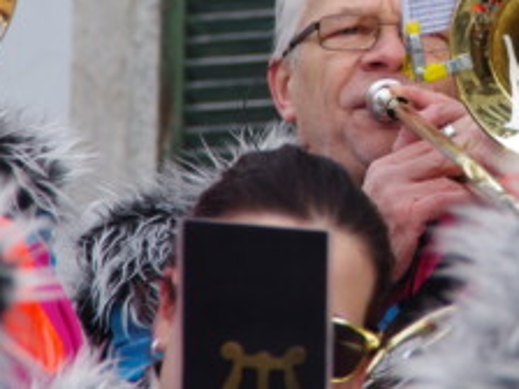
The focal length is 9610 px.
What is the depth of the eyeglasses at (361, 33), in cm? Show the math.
Opposite edges: (276, 55), (446, 48)
Real span ≈ 15.8 cm
Apparent span = sqrt((446 - 276)^2 + (55 - 48)^2) = 170 px
Depth = focal length * real span / apparent span = 9610 * 15.8 / 170 = 893.2 cm
